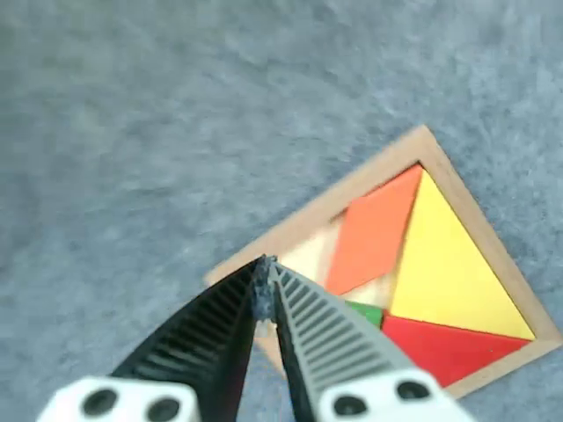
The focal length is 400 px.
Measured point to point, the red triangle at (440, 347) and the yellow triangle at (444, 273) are 38 millimeters apart.
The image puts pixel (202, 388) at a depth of 80 millimeters.
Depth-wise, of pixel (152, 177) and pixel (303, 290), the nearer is pixel (303, 290).
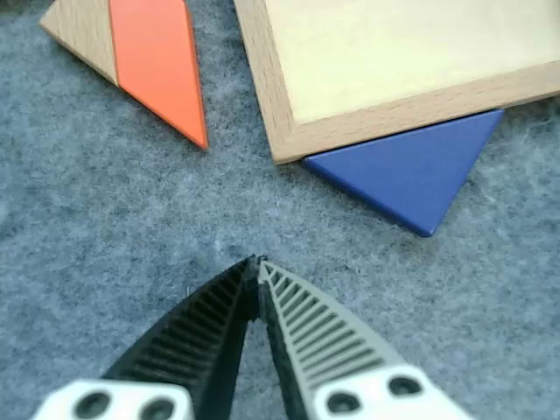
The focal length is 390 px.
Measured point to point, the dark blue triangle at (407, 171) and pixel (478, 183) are 27 millimeters apart.
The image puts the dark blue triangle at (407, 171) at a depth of 124 millimeters.
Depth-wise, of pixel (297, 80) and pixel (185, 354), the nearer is pixel (185, 354).
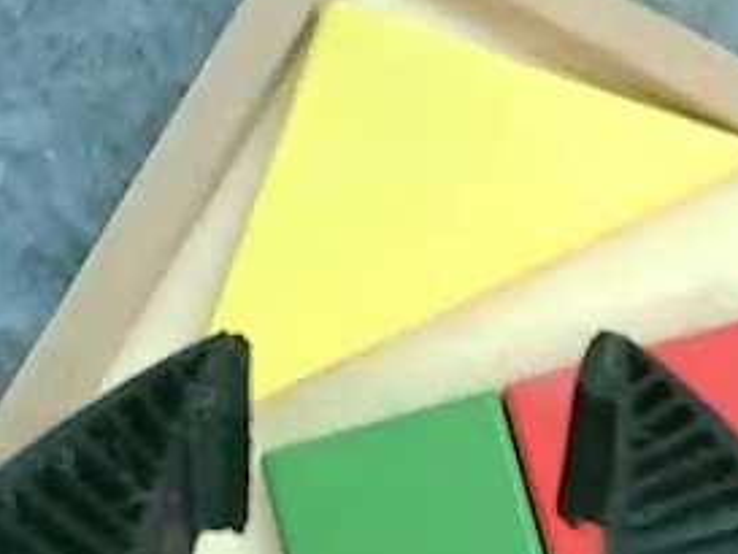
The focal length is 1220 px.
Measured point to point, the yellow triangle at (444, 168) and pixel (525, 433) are 40 millimeters apart.
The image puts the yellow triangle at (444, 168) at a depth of 182 millimeters.
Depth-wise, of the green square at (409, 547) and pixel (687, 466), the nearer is pixel (687, 466).
